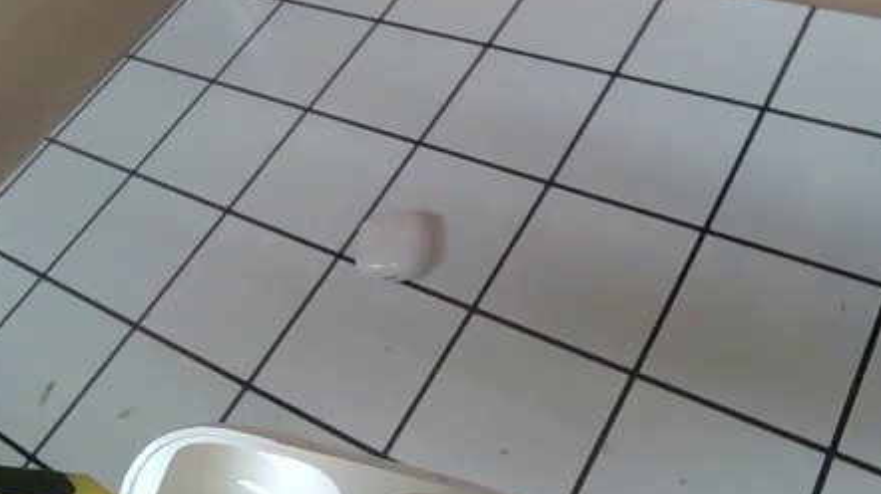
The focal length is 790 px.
Quick check: width of the loose earbud?
(A) 2.7 centimetres
(B) 11.9 centimetres
(C) 5.7 centimetres
(D) 24.8 centimetres

C

Along the viewing direction, how far away is the loose earbud?
(A) 5.9 centimetres
(B) 24.2 centimetres
(C) 12.0 centimetres
(D) 49.0 centimetres

D

